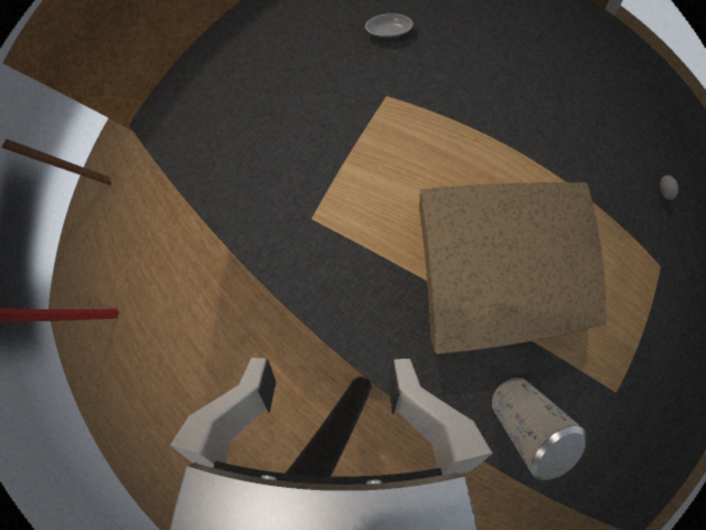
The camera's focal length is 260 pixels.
Tell me the distance from the viewpoint to the box near 511,263. (Unit: centimeters) No need to be exact. Answer in JSON.
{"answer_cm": 20}
Work out whether the bowl near 388,25 or the can near 538,428 is the more distant one. Answer in JSON.
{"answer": "bowl"}
Who's closer to the camera, the surface at 109,326 or the surface at 405,151? Answer in JSON.
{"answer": "surface at 405,151"}
How far is the surface at 507,258 from me, looking through this camera in centimeters? No need to be exact. Answer in JSON.
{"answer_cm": 20}
From this vantage point, how far off is the surface at 305,151 in centimeters? No need to be exact. Answer in JSON.
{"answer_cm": 32}
So how far away from us is the surface at 167,171 in this picture in centimeters? No need to be exact. Answer in JSON.
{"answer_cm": 40}
Tell me how far it is between the box near 511,263 and the can near 538,428. (Unit: centimeters) No need to be exact. Answer in JSON.
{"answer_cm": 15}
